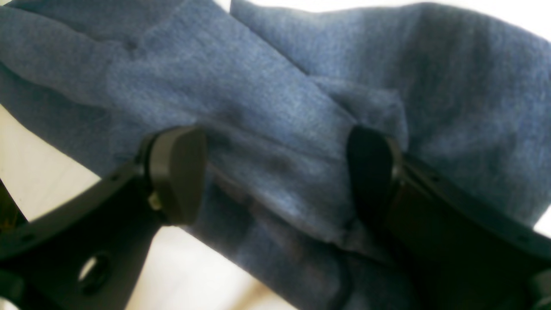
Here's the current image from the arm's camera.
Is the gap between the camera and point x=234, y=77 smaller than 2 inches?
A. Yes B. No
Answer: B
